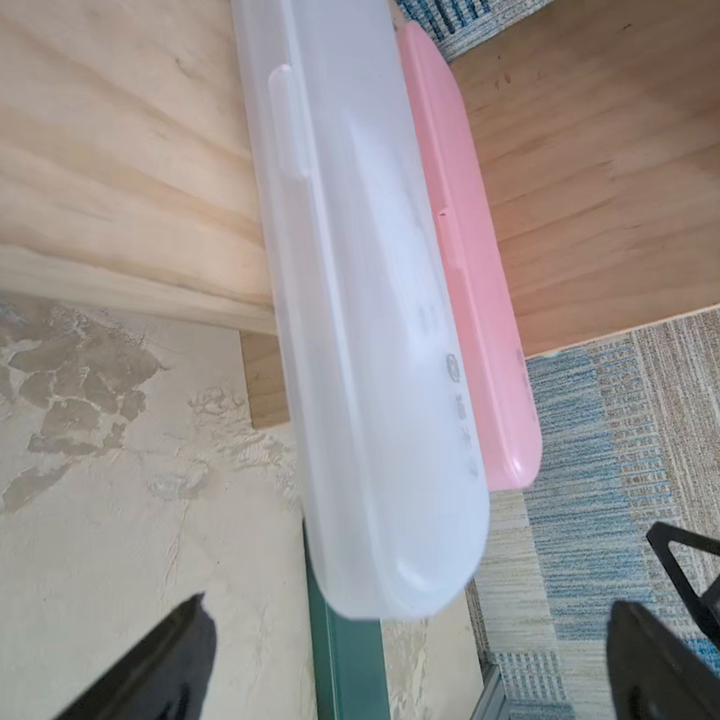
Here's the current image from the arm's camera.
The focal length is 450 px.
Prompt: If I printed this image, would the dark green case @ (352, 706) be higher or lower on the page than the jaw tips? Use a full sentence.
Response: In the image, the dark green case @ (352, 706) appears lower than the jaw tips.

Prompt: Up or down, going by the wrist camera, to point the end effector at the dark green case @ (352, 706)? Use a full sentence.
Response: In image space, the end effector points at the dark green case after moving down.

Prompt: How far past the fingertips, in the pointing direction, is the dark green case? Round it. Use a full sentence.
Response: The remaining forward travel before the fingers are even with the dark green case is 15 cm.

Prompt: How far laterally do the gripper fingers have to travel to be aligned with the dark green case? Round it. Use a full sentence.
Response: To be in line with the dark green case, the fingertips should slide 5 cm left.

